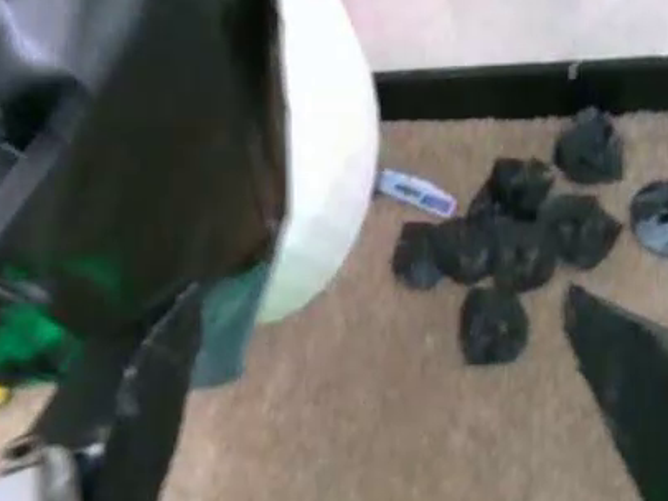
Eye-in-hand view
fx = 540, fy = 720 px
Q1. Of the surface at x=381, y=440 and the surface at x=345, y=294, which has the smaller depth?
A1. The surface at x=381, y=440

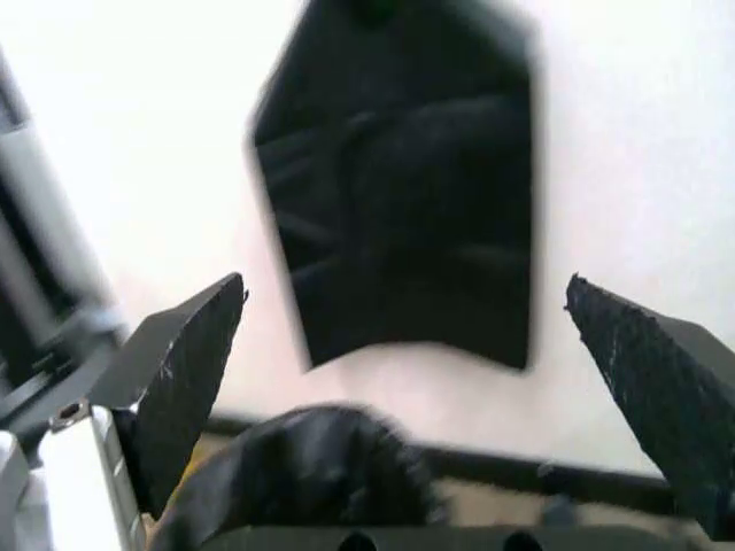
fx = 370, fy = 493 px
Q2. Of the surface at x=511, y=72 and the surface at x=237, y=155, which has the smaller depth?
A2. The surface at x=511, y=72

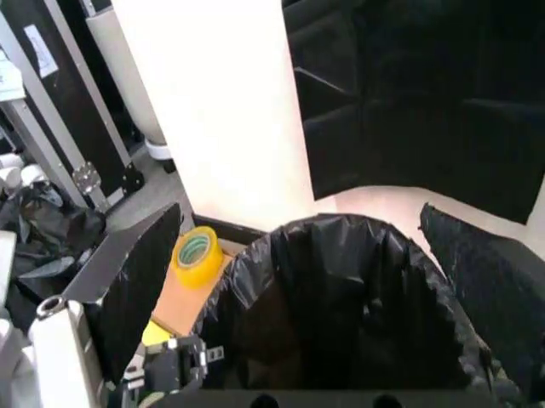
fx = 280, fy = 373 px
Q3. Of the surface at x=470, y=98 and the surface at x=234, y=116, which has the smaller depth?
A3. The surface at x=470, y=98

